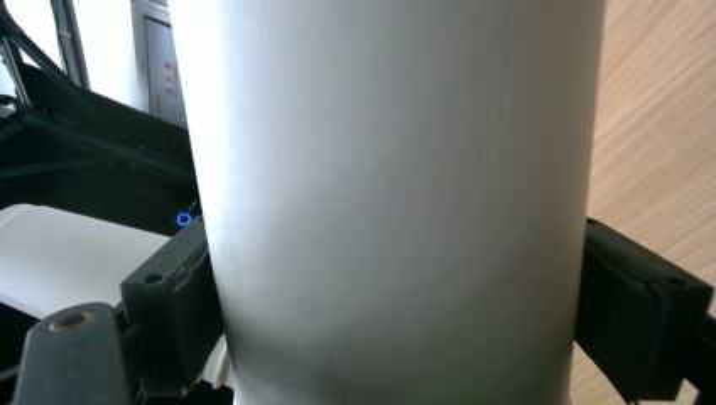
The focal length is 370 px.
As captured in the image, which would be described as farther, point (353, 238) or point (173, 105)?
point (173, 105)

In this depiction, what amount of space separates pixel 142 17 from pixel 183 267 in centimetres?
175.3

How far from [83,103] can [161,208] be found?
1.620ft

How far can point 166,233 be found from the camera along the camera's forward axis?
5.247 ft

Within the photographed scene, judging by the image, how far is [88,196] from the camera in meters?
1.499

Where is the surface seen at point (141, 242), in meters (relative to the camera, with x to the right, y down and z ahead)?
(-0.140, 0.026, 0.236)

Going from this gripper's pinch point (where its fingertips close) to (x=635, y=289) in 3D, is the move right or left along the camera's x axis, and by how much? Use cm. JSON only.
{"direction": "right", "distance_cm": 4.0}

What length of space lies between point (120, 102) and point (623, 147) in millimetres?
1922

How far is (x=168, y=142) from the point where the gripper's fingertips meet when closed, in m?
1.670

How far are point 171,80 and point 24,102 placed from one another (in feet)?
1.683

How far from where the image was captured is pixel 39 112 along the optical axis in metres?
1.390

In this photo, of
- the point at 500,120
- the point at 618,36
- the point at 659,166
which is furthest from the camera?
the point at 618,36

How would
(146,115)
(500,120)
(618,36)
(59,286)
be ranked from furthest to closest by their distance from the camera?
(146,115) > (618,36) > (59,286) > (500,120)

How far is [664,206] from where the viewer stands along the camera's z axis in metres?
0.182

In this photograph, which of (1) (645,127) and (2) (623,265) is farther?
(1) (645,127)

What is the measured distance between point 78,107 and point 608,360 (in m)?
1.818

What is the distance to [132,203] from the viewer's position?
1.555 m

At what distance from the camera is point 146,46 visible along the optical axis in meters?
1.496

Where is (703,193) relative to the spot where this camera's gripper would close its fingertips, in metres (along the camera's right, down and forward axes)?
(0.149, -0.011, 0.054)

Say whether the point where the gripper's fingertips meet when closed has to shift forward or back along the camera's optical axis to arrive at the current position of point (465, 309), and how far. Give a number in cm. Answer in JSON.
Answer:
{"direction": "back", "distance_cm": 5.5}

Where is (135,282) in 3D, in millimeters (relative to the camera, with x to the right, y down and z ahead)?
(-38, 14, 62)

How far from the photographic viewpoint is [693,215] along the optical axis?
0.550ft

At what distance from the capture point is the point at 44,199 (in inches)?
56.68

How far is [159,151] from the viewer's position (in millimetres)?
1544

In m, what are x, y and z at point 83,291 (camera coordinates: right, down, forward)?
(-0.164, 0.053, 0.218)

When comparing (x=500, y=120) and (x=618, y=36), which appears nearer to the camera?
(x=500, y=120)

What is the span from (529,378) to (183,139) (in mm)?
1706
